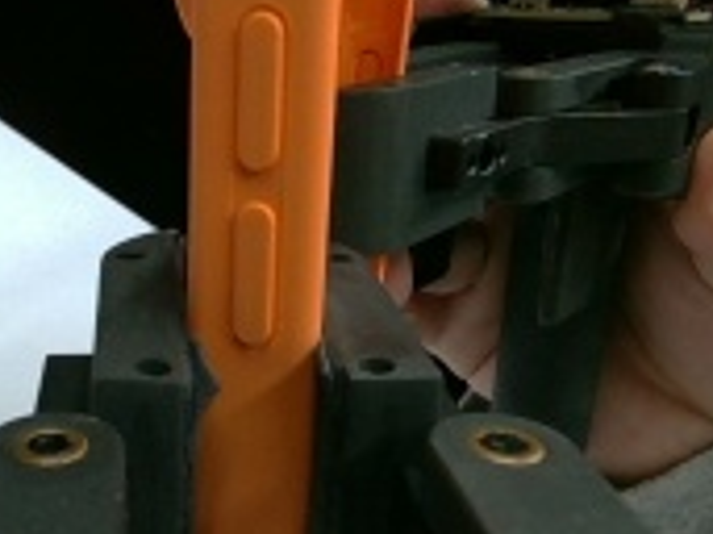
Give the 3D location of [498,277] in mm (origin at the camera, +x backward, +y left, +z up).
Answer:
(-237, -34, -3)

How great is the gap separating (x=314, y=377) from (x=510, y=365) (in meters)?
0.157

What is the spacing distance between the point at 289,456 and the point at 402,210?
50mm

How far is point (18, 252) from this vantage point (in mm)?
429

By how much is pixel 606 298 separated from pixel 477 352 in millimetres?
35

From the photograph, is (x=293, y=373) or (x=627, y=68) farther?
(x=627, y=68)

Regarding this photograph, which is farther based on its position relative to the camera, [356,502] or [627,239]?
[627,239]

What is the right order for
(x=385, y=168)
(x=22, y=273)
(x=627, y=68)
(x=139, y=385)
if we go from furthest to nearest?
(x=22, y=273) → (x=627, y=68) → (x=385, y=168) → (x=139, y=385)

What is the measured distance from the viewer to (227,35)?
8.0cm

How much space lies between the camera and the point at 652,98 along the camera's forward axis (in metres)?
0.174

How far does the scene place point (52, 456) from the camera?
7.0 cm

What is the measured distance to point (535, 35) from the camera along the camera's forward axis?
0.658 ft

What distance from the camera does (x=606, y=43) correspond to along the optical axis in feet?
0.642

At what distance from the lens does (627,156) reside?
16.7cm

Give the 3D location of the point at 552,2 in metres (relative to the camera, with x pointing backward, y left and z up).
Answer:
(-0.215, -0.041, 0.058)

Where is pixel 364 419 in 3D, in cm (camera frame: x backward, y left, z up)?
(-8.3, 0.0, -1.4)

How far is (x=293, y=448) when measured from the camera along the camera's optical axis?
3.50 inches

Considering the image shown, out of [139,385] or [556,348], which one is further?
[556,348]

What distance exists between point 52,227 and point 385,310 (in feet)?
1.341

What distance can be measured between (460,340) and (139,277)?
15.6cm

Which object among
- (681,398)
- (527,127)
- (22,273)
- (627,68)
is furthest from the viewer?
(22,273)

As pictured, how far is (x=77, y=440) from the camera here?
0.238 feet
